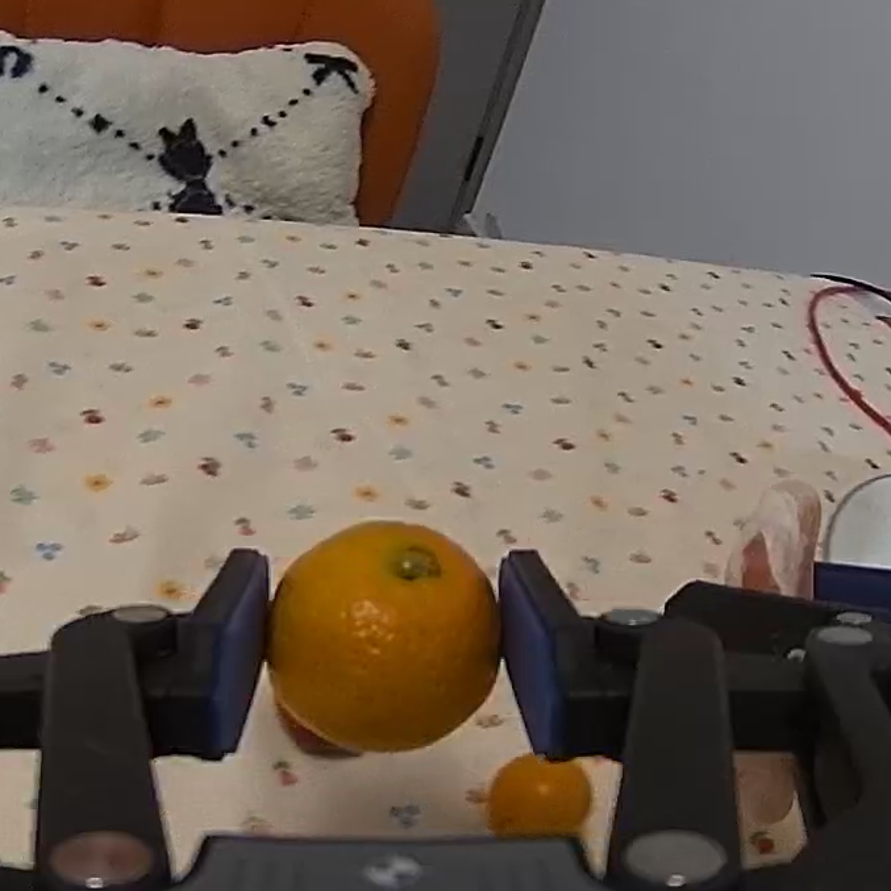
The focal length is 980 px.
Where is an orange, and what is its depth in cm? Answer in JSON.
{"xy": [383, 623], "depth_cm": 13.3}
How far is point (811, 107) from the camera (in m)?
1.270
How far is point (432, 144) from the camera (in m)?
2.090
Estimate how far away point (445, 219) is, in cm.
219.3
